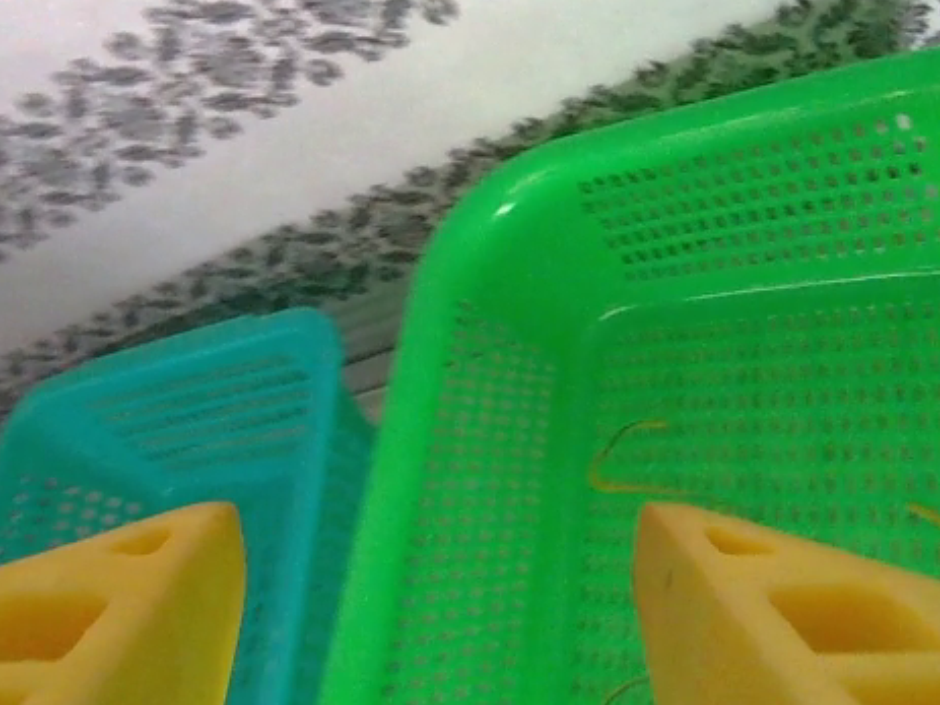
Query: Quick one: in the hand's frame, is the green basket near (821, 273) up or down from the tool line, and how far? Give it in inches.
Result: You'd move 3.5 in down.
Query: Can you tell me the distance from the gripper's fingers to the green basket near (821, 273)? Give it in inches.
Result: About 11.7 in from the green basket near (821, 273).
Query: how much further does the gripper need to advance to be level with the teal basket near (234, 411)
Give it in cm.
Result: 28.7 cm.
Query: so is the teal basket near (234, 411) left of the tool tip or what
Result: yes
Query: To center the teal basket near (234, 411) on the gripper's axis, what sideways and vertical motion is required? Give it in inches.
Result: Move 4.3 in left and 8.0 in down.
